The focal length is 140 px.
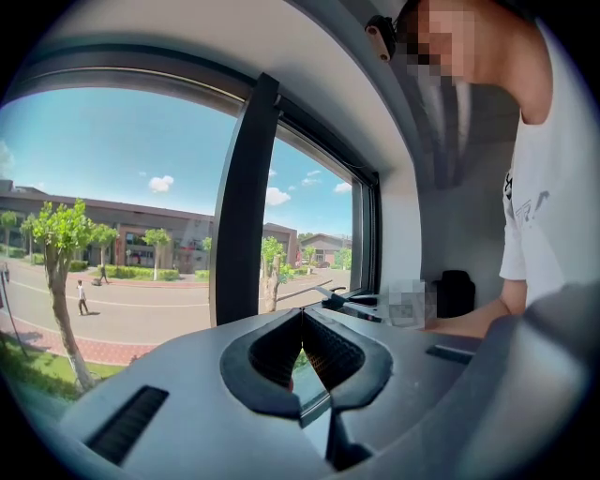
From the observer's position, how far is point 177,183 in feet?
0.967

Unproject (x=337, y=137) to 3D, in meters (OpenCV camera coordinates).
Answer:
(0.187, -0.545, 0.656)

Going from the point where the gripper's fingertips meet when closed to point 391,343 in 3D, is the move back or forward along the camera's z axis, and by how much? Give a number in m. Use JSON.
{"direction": "back", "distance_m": 0.058}

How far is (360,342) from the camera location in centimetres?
5.8

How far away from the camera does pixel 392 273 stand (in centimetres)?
82.9

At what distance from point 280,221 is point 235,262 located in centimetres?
26.2

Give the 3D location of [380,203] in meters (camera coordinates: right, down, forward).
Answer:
(0.557, -0.248, 0.925)

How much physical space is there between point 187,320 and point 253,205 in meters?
0.369

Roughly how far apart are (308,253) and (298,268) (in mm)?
86

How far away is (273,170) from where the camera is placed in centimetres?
49.3

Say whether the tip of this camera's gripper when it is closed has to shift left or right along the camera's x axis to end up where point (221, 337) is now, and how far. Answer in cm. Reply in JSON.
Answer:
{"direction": "left", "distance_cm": 5.0}

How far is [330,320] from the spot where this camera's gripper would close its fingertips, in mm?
28

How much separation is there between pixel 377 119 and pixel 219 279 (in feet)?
2.797

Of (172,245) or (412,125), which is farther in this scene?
(412,125)

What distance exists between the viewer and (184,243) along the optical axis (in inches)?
12.23

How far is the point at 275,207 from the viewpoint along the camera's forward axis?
1.665 ft

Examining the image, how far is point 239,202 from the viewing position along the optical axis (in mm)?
314

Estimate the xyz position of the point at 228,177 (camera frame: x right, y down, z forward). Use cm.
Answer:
(-17.1, -14.1, 29.2)

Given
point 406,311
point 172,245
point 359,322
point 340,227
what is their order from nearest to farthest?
1. point 359,322
2. point 406,311
3. point 172,245
4. point 340,227

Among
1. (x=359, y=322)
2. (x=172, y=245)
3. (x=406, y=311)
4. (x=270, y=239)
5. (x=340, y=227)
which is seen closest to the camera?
(x=359, y=322)

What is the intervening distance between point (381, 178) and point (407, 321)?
102.5cm

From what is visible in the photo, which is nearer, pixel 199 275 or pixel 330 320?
pixel 330 320

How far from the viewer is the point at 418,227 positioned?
73.1 cm

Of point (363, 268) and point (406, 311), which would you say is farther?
point (363, 268)

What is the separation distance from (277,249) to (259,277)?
0.586 ft

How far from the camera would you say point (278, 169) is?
0.509 m

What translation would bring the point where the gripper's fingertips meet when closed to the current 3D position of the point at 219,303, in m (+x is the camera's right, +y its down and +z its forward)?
(-0.189, 0.089, 0.160)
